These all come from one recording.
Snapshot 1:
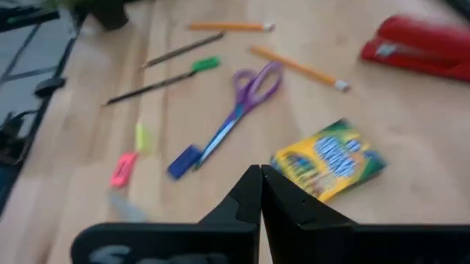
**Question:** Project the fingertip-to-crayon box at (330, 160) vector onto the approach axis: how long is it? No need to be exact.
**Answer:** 14 cm

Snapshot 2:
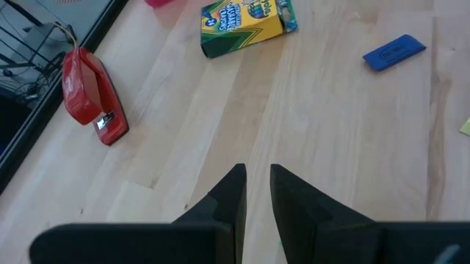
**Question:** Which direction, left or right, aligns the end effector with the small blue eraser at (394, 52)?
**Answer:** Right

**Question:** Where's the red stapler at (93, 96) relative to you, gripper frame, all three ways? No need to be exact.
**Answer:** Left: 18 cm, up: 0 cm, forward: 18 cm

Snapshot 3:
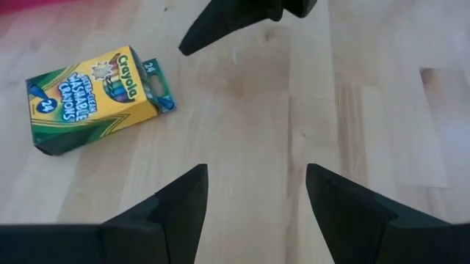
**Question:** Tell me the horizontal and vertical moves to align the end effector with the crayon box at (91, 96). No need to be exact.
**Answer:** Left: 14 cm, up: 2 cm

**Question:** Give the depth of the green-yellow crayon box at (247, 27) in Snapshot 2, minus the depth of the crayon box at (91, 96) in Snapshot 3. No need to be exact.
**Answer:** 6 cm

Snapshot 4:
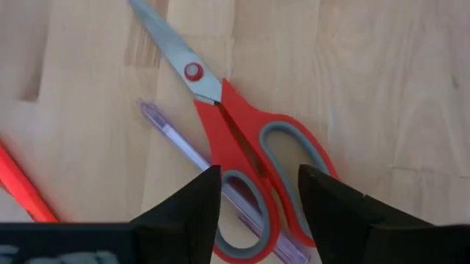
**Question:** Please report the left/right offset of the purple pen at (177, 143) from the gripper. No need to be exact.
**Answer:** Left: 5 cm

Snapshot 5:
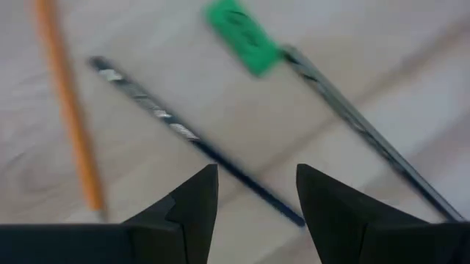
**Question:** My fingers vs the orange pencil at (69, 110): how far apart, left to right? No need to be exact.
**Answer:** Left: 11 cm

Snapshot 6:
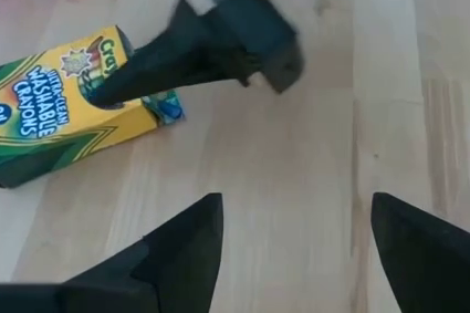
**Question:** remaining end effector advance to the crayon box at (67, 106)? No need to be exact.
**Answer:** 11 cm

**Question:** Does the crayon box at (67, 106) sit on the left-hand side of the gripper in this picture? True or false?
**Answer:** True

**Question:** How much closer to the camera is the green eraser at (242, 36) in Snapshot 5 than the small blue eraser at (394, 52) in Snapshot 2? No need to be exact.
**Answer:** 9 cm

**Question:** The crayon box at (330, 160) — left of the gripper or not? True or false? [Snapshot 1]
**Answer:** False

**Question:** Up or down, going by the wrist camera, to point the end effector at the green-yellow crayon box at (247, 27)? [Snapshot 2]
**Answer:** Up

